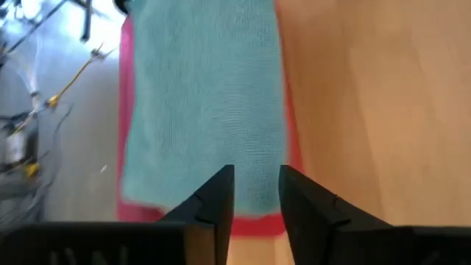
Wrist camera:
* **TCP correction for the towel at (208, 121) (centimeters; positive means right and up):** -2.9, 1.1
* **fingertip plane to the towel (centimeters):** 4.8
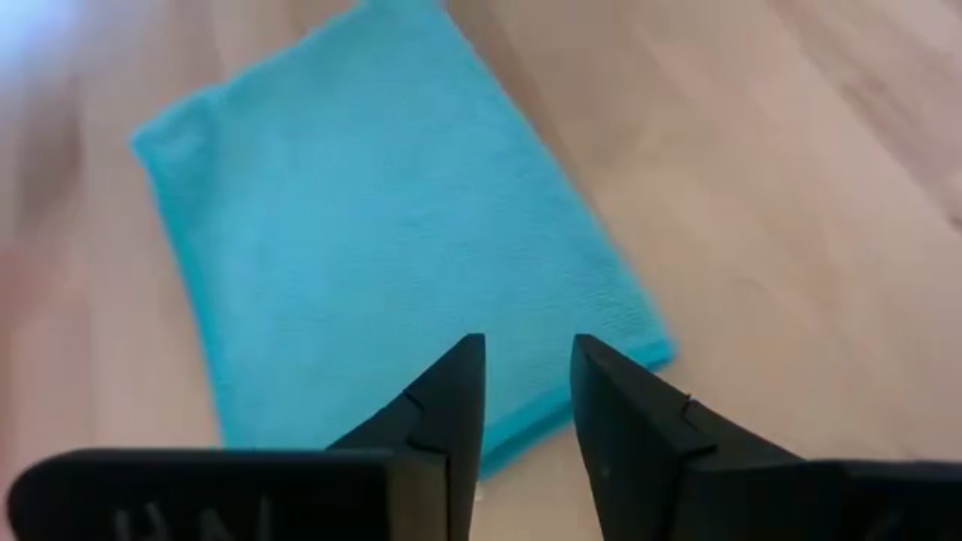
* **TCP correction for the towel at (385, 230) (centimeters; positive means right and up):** -5.2, 0.4
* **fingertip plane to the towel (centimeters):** 9.8
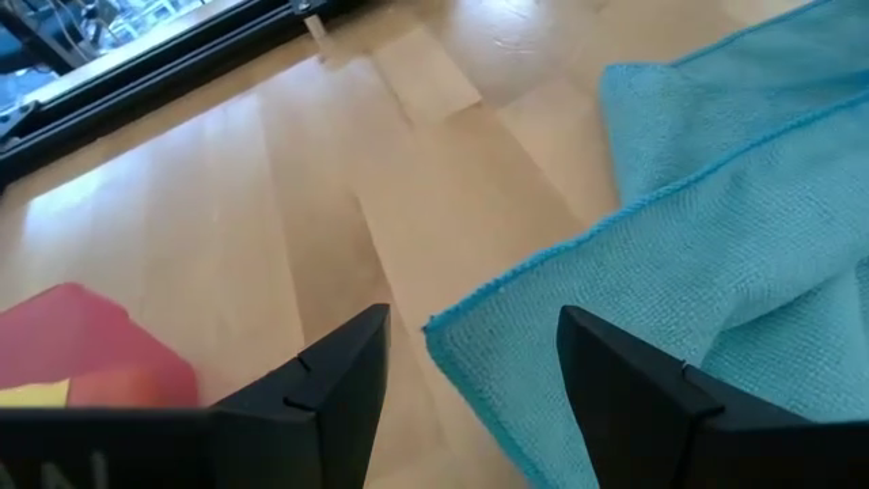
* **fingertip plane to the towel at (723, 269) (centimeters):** 4.7
